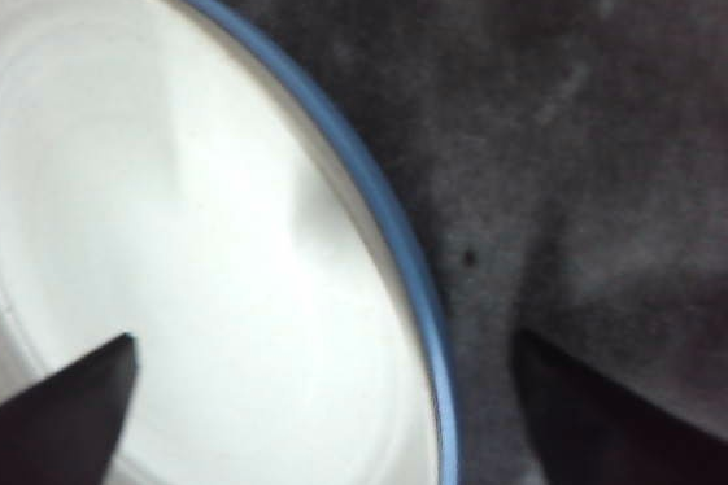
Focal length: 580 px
Prompt: Left of the end effector or right of it, where's the white plate at (x=112, y=173)?
a: right
b: left
Response: b

Prompt: Is the white plate at (x=112, y=173) still farther away than 200 millimetres along the line the tool tip is pointing?
a: Yes
b: No
Response: b

